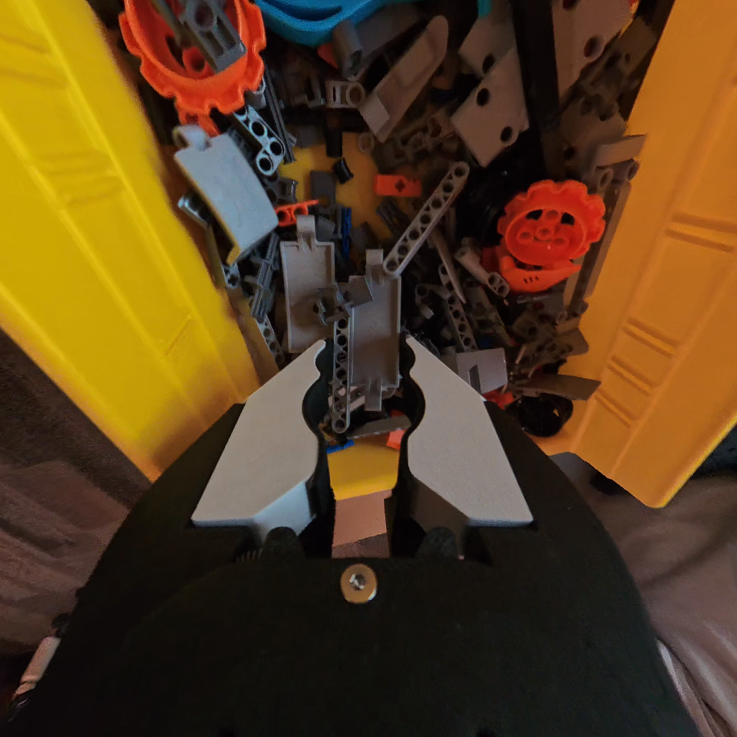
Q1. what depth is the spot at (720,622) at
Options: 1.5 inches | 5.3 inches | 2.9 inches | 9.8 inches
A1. 9.8 inches

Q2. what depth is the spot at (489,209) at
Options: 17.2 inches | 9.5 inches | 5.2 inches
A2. 5.2 inches

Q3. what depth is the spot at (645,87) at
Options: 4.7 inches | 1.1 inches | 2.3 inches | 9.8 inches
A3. 4.7 inches

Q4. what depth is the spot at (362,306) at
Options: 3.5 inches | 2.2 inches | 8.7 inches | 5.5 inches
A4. 5.5 inches

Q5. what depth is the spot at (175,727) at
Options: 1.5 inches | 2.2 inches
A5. 1.5 inches

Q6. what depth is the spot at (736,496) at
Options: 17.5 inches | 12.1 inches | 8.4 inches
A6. 12.1 inches

